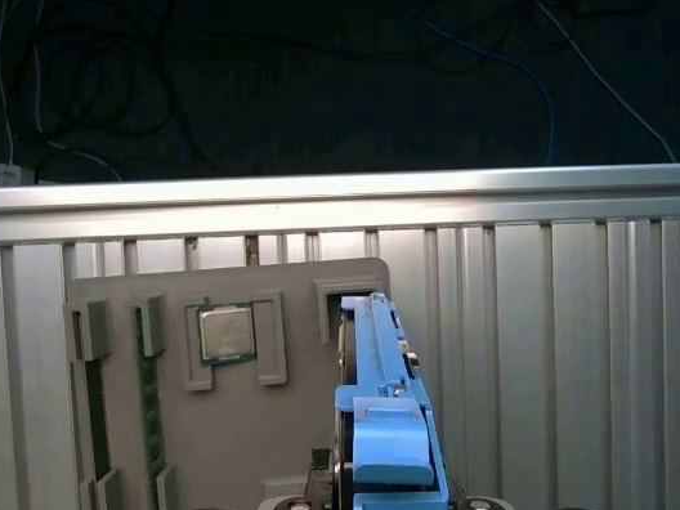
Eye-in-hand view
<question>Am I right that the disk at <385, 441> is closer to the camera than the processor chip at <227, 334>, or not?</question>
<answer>Yes.</answer>
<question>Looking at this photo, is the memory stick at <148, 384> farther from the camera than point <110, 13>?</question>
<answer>No.</answer>
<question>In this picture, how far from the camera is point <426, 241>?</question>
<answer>Approximately 34.7 cm.</answer>
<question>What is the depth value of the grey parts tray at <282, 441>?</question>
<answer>Approximately 33.2 cm.</answer>
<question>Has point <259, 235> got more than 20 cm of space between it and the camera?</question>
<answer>Yes.</answer>
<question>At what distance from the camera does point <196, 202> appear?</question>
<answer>Approximately 34.1 cm.</answer>
